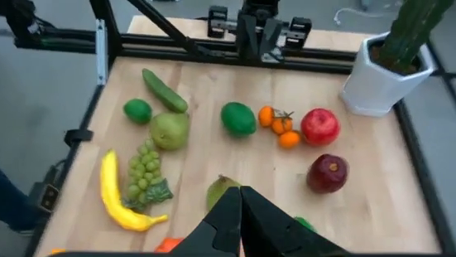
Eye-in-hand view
* **the glossy dark red apple @ (328,173) from gripper fingertips:** 41.5 cm
